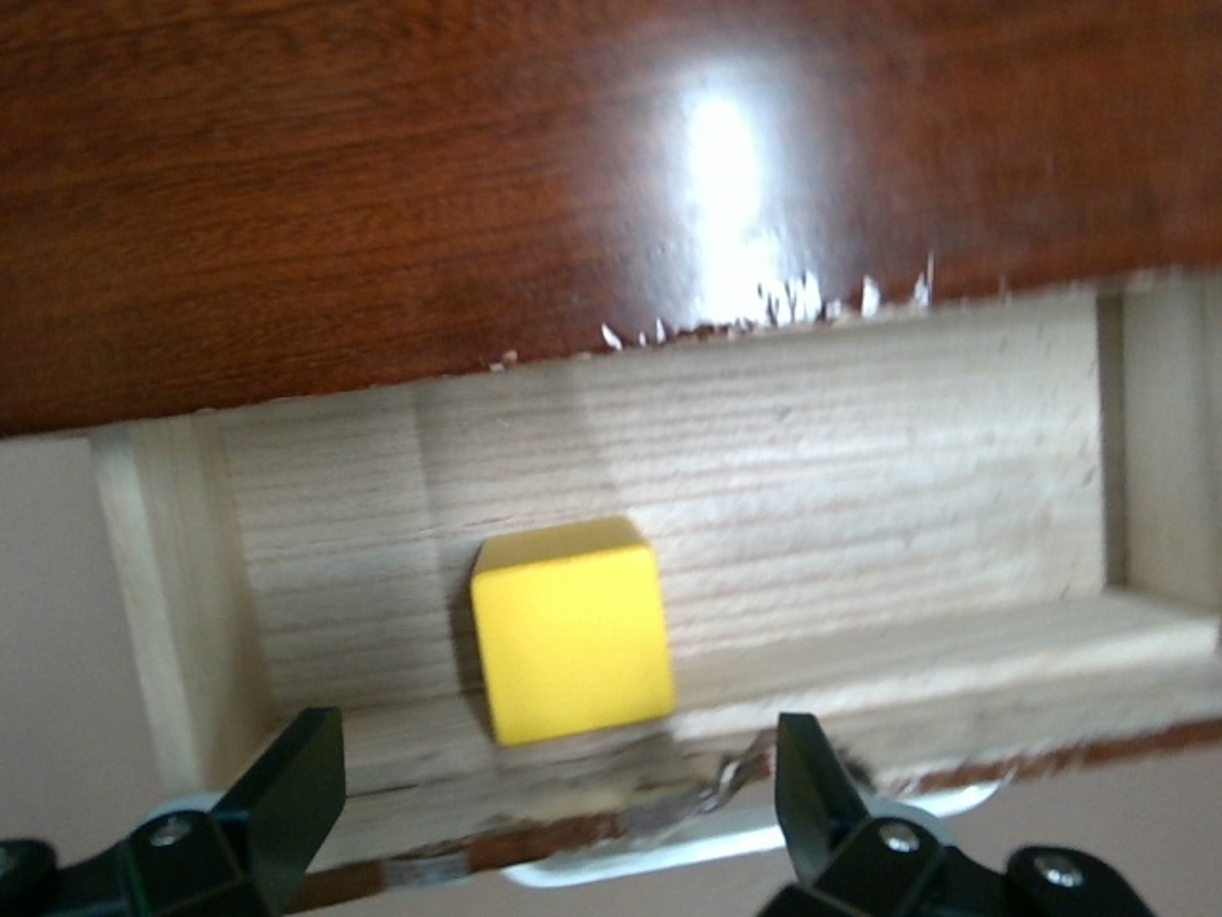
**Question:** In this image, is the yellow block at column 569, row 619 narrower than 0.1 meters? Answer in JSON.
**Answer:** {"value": true}

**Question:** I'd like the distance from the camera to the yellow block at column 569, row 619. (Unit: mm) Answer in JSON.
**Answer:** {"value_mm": 199}

